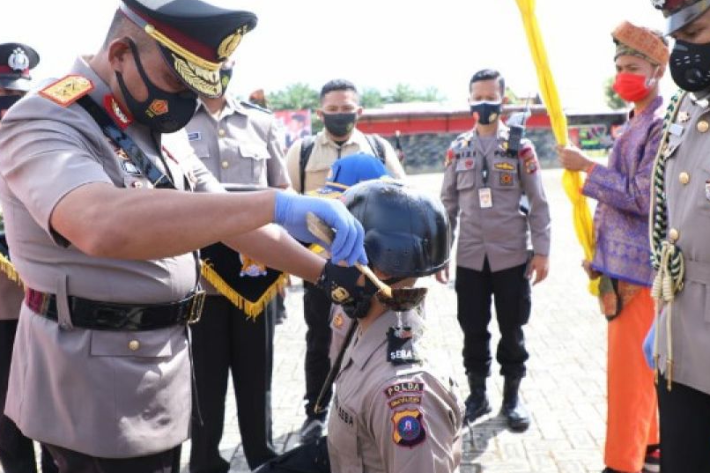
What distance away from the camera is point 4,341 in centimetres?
344

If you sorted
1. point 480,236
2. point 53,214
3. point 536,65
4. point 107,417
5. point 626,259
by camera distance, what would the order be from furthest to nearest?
point 480,236 → point 626,259 → point 536,65 → point 107,417 → point 53,214

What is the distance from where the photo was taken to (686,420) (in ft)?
7.86

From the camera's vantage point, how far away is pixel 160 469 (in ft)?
7.12

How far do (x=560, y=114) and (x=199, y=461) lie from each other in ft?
8.08

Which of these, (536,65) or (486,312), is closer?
(536,65)

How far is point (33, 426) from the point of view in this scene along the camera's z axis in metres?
2.10

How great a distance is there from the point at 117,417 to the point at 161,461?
0.23 meters

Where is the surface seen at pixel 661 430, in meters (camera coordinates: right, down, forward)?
(1.08, 0.68, 2.51)

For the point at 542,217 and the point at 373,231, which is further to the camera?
the point at 542,217

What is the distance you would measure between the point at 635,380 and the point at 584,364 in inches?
93.1

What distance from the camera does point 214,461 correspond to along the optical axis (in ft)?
11.8

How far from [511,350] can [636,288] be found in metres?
1.30

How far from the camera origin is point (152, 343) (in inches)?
83.8

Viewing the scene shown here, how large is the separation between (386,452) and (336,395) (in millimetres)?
366

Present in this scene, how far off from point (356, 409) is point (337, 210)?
0.71 meters

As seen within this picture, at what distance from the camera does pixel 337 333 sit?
2.86 metres

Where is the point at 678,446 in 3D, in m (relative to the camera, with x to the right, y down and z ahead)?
(1.09, 0.71, 2.41)

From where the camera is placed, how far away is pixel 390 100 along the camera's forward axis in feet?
232

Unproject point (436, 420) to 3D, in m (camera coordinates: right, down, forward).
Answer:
(0.24, 0.54, 2.07)

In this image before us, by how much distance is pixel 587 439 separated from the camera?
174 inches

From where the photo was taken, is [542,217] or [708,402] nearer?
[708,402]

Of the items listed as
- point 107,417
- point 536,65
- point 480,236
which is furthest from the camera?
point 480,236
